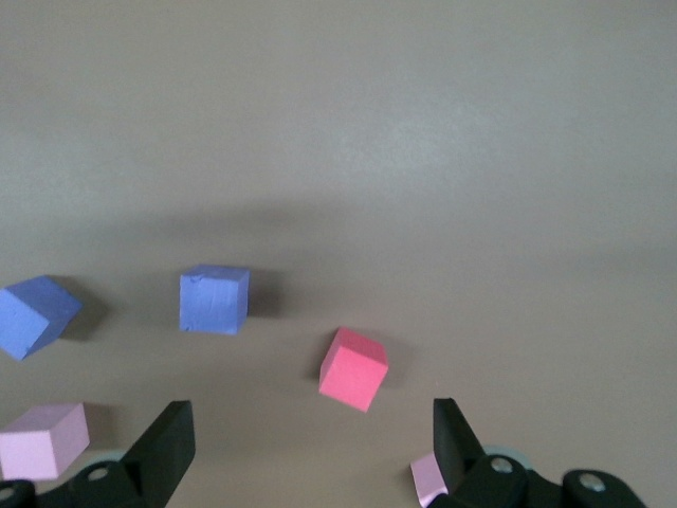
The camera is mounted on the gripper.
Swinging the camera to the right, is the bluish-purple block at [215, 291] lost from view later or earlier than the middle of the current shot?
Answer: Earlier
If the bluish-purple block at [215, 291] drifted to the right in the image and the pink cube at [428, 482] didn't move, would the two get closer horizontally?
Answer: Yes
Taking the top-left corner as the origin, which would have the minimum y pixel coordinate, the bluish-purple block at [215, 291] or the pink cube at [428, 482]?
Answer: The bluish-purple block
